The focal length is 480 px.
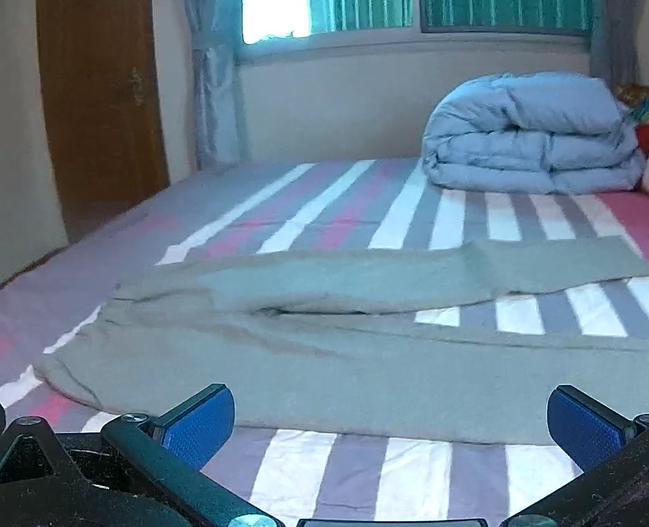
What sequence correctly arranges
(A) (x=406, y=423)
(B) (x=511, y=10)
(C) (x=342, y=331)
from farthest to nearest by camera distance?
1. (B) (x=511, y=10)
2. (C) (x=342, y=331)
3. (A) (x=406, y=423)

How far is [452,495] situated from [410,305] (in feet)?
1.06

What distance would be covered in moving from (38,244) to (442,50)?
2.44 metres

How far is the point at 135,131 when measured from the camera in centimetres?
231.4

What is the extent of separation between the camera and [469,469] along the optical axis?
1.187 feet

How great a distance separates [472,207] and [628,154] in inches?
17.73

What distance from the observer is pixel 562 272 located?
67.7cm

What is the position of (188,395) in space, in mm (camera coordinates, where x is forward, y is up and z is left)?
(492, -139, 149)

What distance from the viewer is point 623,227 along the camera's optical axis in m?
0.82

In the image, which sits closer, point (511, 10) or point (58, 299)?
point (58, 299)

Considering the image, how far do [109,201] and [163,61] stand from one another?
85.7cm

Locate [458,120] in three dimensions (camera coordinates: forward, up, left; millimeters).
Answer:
(1133, 361, -328)

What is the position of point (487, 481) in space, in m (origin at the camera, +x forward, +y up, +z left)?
(0.347, -0.178, -0.128)

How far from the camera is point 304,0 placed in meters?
2.00

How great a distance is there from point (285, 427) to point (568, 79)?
1.09 meters

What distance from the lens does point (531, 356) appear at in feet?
1.63

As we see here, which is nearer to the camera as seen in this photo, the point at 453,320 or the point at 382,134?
the point at 453,320

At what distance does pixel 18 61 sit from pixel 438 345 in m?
2.77

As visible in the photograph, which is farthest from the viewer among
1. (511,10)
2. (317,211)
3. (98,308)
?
(511,10)

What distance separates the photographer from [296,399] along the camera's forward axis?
47.6cm

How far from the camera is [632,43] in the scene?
156.2 cm

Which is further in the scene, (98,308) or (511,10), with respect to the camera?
(511,10)

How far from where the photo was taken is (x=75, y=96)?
2306mm
